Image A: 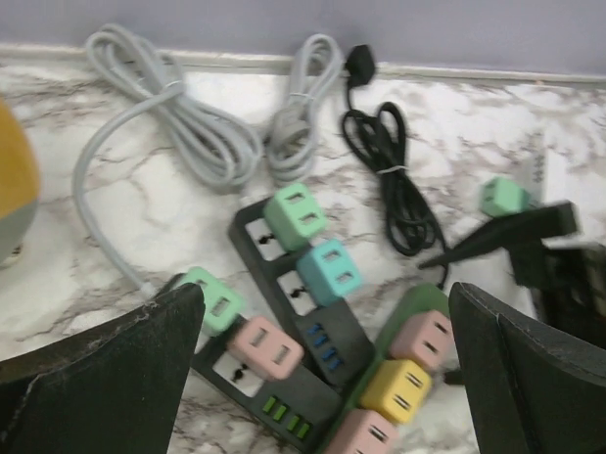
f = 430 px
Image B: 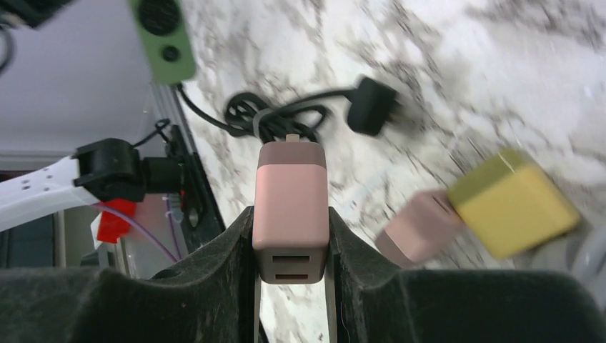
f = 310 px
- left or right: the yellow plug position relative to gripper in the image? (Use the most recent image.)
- Right.
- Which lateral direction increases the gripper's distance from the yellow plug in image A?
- Left.
